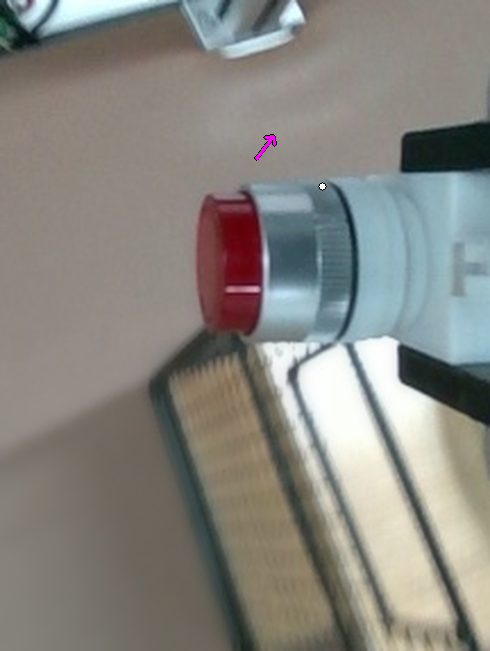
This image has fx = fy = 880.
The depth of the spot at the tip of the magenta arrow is 58.1 centimeters.
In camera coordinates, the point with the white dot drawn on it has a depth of 14.8 centimeters.
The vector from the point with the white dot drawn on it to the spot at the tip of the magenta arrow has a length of 44.6 centimeters.
